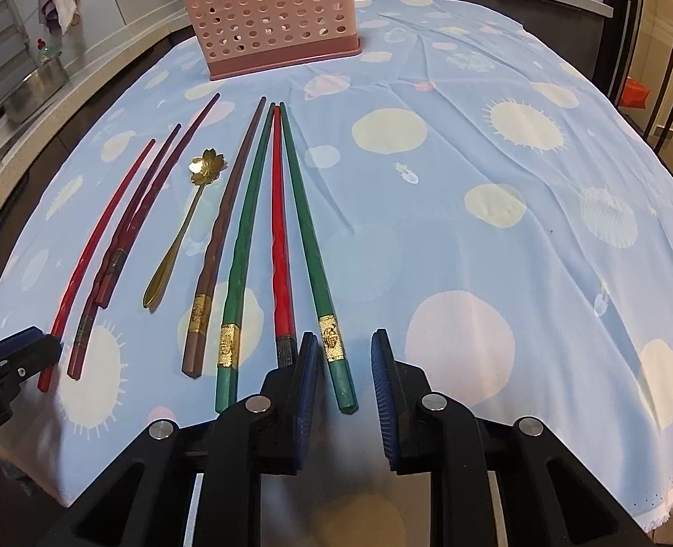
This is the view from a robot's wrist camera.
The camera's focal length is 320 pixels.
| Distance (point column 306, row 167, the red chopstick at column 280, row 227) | 5.0 cm |
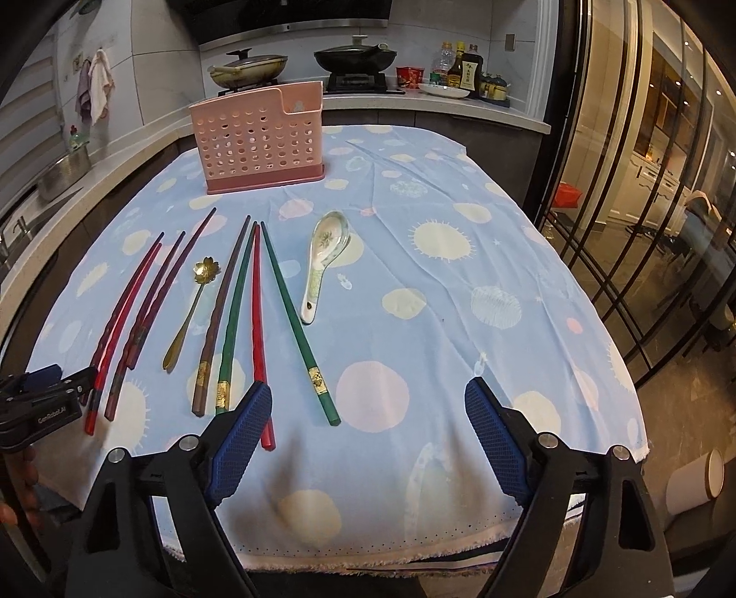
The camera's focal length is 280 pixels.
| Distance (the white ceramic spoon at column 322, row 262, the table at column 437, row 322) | 11.6 cm |
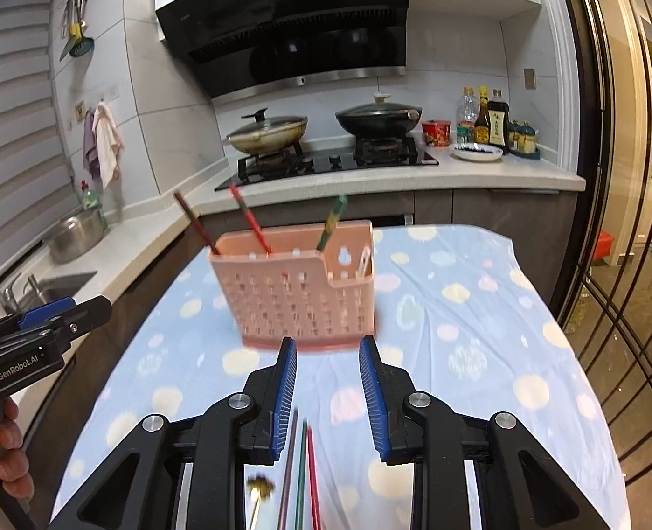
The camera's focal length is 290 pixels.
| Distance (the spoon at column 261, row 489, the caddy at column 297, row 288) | 21.6 cm |
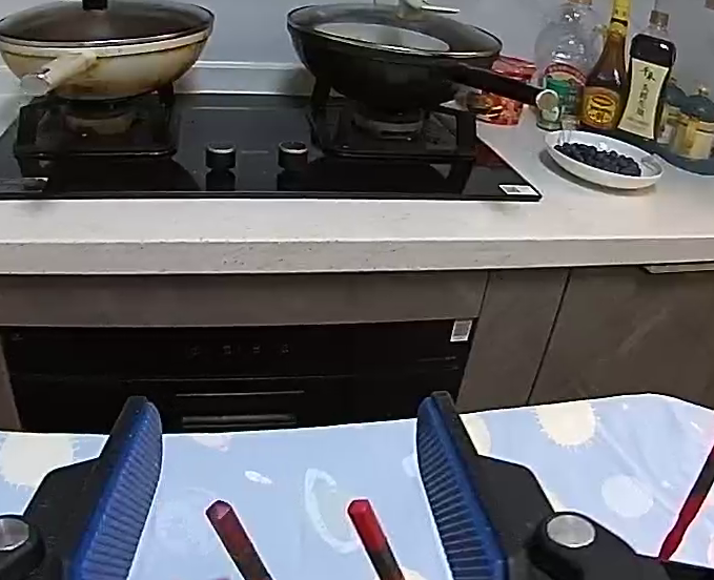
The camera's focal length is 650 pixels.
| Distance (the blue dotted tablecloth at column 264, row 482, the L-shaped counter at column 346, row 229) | 34.0 cm |
